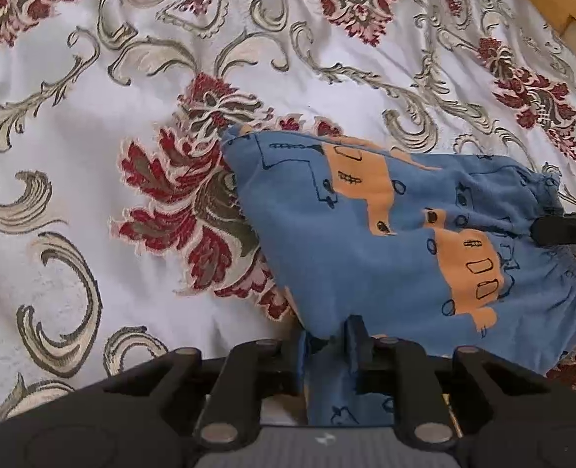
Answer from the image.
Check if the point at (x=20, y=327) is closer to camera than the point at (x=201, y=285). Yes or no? yes
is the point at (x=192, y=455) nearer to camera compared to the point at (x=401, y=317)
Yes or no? yes
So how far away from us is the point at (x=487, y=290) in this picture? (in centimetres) approx. 17.6 centimeters
